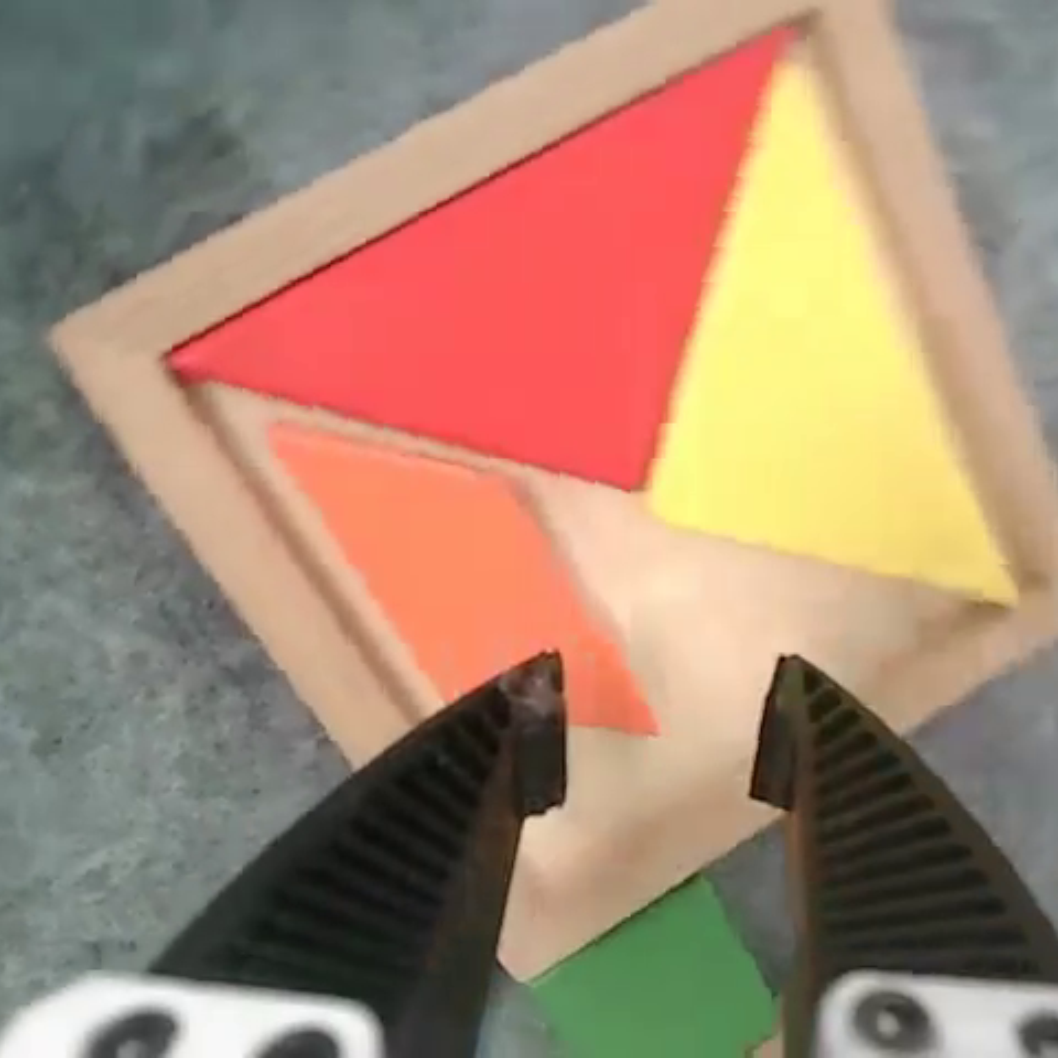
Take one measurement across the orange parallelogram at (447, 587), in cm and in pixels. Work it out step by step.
Actual size ≈ 2.6 cm
Opposite edges: (392, 625), (538, 526)
Apparent size = sqrt((538 - 392)^2 + (625 - 526)^2) = 176 px
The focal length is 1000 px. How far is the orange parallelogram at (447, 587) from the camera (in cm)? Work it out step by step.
Distance from the camera = focal length * actual size / apparent size = 1000 * 2.6 / 176 = 14.8 cm
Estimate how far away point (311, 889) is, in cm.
8.6
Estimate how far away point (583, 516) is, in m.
0.158
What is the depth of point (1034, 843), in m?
0.198
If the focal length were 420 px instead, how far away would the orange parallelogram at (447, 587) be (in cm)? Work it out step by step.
Distance from the camera = focal length * actual size / apparent size = 420 * 2.6 / 176 = 6.2 cm
